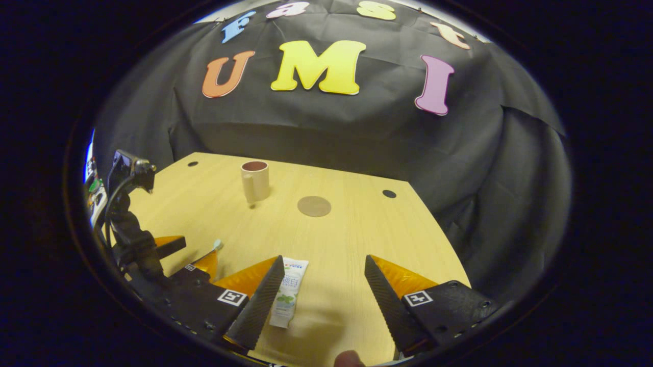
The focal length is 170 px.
depth margin point (x=385, y=159) over the cup at (x=254, y=181): 241 mm
point (x=285, y=227) distance to camera: 383 mm
the toothpaste tube at (x=288, y=291) distance from viewpoint: 230 mm
point (x=220, y=183) ↔ the cup at (x=254, y=181) distance: 203 mm
